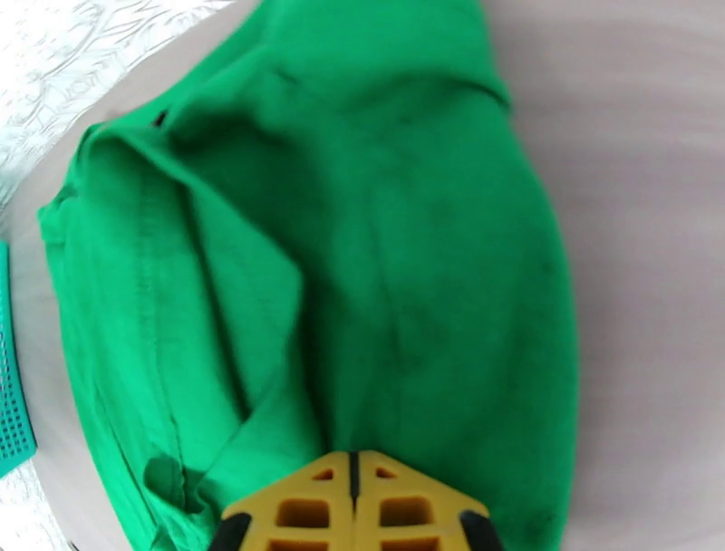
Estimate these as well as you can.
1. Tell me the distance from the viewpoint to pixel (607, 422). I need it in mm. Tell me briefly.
The distance between the lens and pixel (607, 422) is 67 mm.
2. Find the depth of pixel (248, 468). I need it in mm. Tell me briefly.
Pixel (248, 468) is at a depth of 100 mm.
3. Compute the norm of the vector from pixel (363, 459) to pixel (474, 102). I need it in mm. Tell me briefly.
distance from pixel (363, 459) to pixel (474, 102) is roughly 85 mm
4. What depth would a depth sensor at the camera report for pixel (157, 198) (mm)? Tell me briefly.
The image puts pixel (157, 198) at a depth of 107 mm.
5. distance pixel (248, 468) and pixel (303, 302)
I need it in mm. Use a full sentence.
In the real scene, pixel (248, 468) and pixel (303, 302) are separated by 55 mm, point to point.
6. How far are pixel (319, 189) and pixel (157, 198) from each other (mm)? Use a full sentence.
In the real scene, pixel (319, 189) and pixel (157, 198) are separated by 57 mm, point to point.
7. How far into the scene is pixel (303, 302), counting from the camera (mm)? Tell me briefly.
The z-distance from the camera to pixel (303, 302) is 93 mm.
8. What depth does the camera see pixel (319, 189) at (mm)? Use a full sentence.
From the look of it, pixel (319, 189) is 92 mm from the camera.
